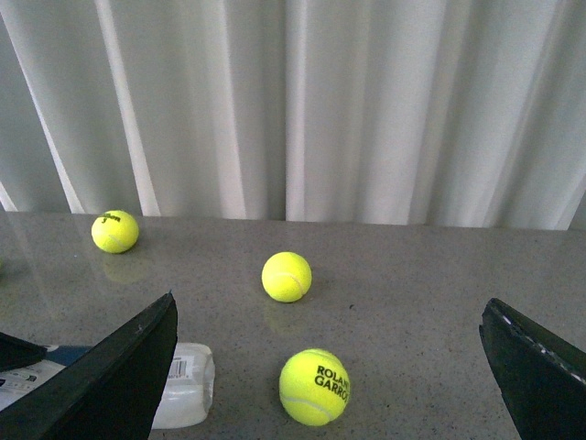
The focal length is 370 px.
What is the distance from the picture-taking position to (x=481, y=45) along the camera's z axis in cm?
55.8

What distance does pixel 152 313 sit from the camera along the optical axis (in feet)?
0.289

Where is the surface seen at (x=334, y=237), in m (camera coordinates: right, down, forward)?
(0.073, 0.024, 0.650)

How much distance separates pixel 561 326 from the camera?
18.51 inches

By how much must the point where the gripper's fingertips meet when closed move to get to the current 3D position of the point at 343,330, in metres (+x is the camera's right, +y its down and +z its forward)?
(0.055, 0.111, 0.359)

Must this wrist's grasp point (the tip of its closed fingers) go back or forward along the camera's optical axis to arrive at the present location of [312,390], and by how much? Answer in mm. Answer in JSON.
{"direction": "forward", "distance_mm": 224}

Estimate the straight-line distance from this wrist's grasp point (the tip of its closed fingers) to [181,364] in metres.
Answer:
0.257

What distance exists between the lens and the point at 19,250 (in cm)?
60.4

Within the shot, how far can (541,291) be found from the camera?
52.9 cm

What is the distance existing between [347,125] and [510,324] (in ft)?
1.896

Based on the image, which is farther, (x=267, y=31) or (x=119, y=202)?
(x=119, y=202)

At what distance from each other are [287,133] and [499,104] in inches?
13.51

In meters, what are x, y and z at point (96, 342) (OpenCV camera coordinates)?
(-0.239, 0.143, 0.439)

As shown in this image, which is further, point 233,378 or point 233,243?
point 233,243

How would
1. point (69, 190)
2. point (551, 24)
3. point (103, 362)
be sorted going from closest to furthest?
1. point (103, 362)
2. point (551, 24)
3. point (69, 190)

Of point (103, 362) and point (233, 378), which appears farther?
point (233, 378)

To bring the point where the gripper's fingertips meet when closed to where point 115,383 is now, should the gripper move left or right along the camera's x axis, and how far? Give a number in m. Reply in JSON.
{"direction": "left", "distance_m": 0.043}

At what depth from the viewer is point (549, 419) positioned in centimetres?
7.6

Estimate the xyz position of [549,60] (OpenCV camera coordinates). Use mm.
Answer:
(394, -253, 555)

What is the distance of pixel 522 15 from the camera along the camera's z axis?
0.509 metres

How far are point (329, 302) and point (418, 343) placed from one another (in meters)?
0.126

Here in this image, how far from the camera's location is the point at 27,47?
1.780ft

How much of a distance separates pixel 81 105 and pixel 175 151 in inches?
6.72

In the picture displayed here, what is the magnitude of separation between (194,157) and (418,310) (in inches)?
18.41

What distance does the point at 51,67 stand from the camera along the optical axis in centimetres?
56.9

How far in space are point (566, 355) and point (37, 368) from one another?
0.347m

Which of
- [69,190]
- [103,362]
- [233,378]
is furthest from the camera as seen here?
[69,190]
